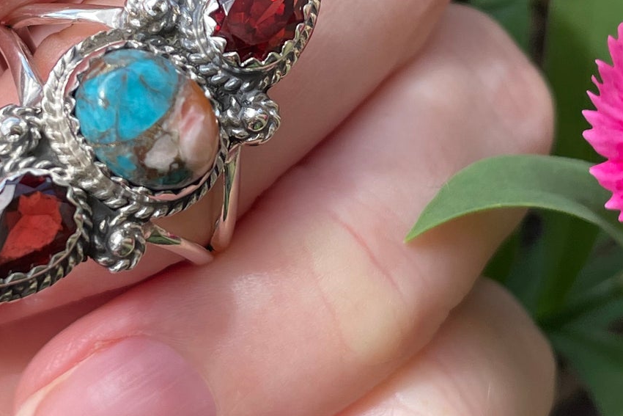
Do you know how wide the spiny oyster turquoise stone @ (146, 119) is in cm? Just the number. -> 1.1
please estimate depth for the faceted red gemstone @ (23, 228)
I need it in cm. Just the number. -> 12.8
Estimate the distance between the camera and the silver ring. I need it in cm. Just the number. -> 13.0
